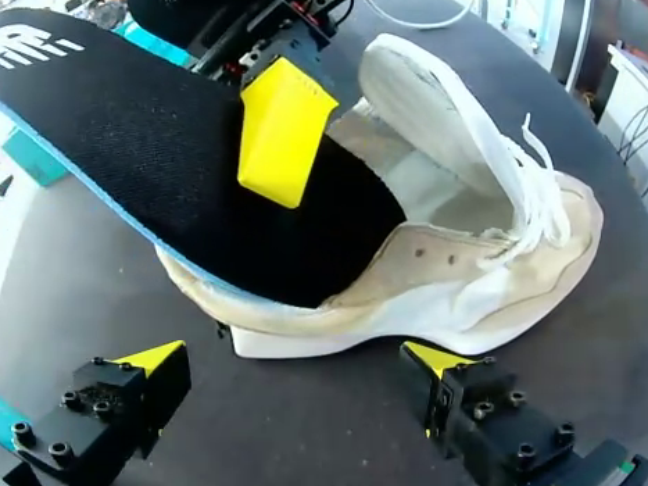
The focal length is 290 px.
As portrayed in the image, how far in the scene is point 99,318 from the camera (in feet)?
0.719

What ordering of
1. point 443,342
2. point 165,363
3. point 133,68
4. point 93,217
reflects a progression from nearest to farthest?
point 133,68 < point 165,363 < point 443,342 < point 93,217

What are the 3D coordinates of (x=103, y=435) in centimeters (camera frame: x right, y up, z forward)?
(-4.7, -4.4, 4.0)

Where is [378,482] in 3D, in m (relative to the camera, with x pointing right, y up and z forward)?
(0.039, -0.151, 0.138)

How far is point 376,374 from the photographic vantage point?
0.174 metres

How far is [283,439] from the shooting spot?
0.525ft

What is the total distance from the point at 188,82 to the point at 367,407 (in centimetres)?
19.2

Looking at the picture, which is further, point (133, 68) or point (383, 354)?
point (383, 354)

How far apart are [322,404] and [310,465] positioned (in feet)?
0.145

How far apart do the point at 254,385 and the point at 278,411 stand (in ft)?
0.081

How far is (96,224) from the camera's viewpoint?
282 mm

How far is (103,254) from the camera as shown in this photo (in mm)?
257

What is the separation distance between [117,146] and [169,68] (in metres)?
0.035

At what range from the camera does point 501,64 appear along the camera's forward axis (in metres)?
0.321

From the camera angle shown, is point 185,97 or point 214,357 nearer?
point 185,97

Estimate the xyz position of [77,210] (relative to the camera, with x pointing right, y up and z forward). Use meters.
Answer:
(-0.347, 0.045, 0.306)

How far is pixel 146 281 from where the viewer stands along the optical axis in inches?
9.13

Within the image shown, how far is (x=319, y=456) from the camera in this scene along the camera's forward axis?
0.152 metres

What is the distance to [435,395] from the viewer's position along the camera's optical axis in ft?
0.262

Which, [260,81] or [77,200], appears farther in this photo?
[77,200]

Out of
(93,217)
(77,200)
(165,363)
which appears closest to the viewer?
(165,363)

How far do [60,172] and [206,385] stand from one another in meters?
0.480

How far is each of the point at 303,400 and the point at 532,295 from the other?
0.155m
